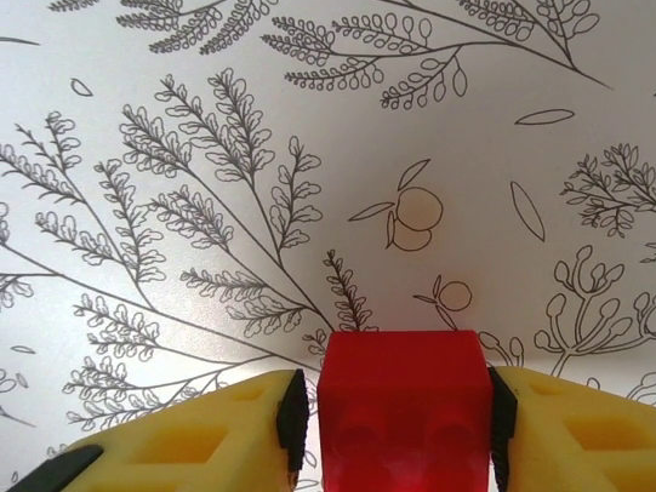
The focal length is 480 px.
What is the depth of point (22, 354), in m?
0.104
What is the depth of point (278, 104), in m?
0.090
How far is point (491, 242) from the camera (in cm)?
9.7
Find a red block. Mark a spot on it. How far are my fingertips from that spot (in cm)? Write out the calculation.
Where the fingertips would meet: at (397, 390), depth: about 9.3 cm
Red block: at (405, 398), depth: about 8.0 cm
Ahead = object depth - fingertip depth = 8.0 - 9.3 = -1.3 cm
Right of the fingertips: about 0.1 cm
Down from the fingertips: about -0.4 cm
Straight-line distance = sqrt(ahead^2 + right^2 + down^2) = sqrt((-1.3)^2 + 0.1^2 + (-0.4)^2) = 1.4 cm
